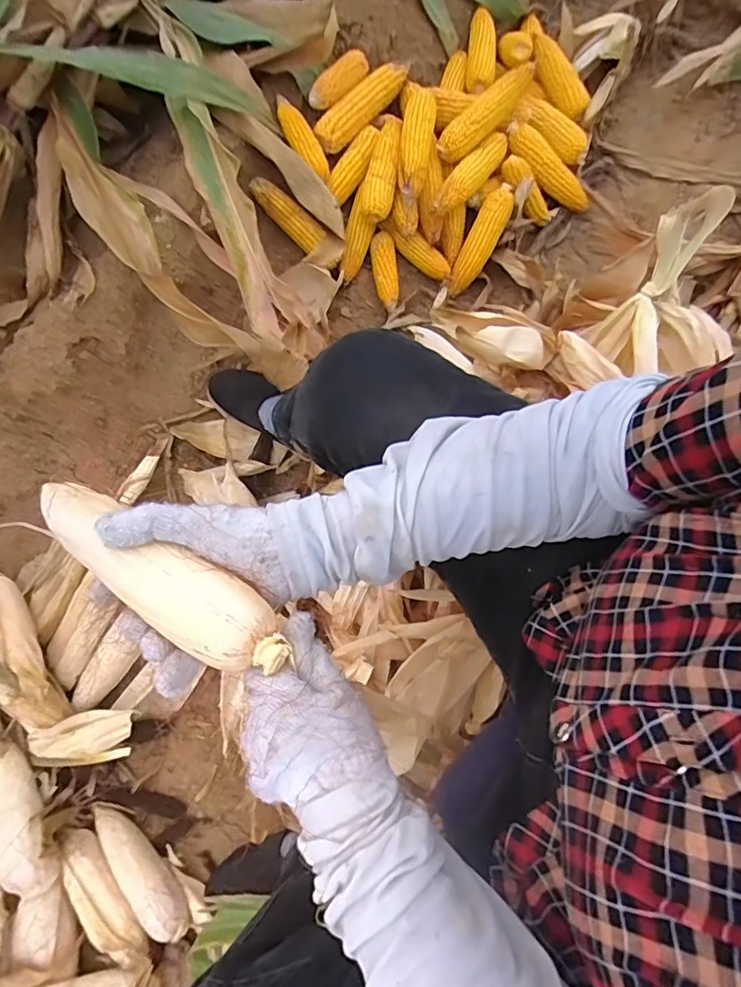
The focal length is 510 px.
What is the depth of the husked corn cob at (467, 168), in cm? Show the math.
Endpoints: (506, 136), (437, 210)
Physical size: about 17.8 cm
Apparent size = sqrt((506 - 437)^2 + (210 - 136)^2) = 101 px
Distance = focal length * physical size / apparent size = 510 * 17.8 / 101 = 89.9 cm
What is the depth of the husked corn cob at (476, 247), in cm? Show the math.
Endpoints: (507, 185), (454, 297)
Physical size: about 22.5 cm
Apparent size = sqrt((507 - 454)^2 + (297 - 185)^2) = 124 px
Distance = focal length * physical size / apparent size = 510 * 22.5 / 124 = 92.5 cm
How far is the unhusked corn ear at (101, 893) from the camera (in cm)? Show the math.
Endpoints: (66, 829), (141, 977)
Physical size: about 23.1 cm
Apparent size = sqrt((141 - 66)^2 + (977 - 829)^2) = 166 px
Distance = focal length * physical size / apparent size = 510 * 23.1 / 166 = 71.0 cm
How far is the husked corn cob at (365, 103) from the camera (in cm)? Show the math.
Endpoints: (320, 143), (404, 65)
Physical size: about 20.4 cm
Apparent size = sqrt((404 - 320)^2 + (143 - 65)^2) = 115 px
Distance = focal length * physical size / apparent size = 510 * 20.4 / 115 = 90.5 cm
